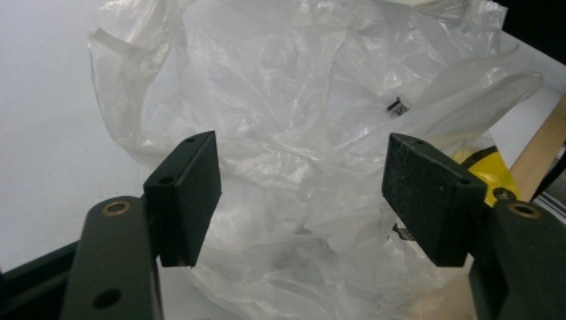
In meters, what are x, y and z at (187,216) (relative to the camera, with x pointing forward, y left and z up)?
(0.077, 0.025, -0.015)

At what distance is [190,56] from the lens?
269 millimetres

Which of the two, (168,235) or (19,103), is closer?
(168,235)

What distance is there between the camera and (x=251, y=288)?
163 mm

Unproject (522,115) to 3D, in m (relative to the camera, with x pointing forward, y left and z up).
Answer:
(0.342, -0.287, 0.053)

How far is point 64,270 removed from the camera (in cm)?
6.6

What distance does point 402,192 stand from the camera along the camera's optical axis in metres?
0.099

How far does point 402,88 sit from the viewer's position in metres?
0.297

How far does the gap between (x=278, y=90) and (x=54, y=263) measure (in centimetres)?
22.4

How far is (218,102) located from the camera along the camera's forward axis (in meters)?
0.243

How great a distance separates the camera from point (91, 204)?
170 mm

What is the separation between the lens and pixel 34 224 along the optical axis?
157mm

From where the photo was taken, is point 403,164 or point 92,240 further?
point 403,164

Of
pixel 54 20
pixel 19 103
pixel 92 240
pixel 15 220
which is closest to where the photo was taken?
pixel 92 240

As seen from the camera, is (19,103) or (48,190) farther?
(19,103)

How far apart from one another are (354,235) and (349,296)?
3.6 centimetres

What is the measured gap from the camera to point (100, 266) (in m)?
0.055

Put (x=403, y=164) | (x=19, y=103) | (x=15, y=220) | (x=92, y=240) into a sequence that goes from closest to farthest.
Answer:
(x=92, y=240) < (x=403, y=164) < (x=15, y=220) < (x=19, y=103)

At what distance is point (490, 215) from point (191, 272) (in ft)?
0.477

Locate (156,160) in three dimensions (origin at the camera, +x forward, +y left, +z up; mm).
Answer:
(187, 81, -1)

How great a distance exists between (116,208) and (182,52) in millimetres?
232

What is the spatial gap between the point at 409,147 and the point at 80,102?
9.00 inches

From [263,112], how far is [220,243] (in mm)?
118
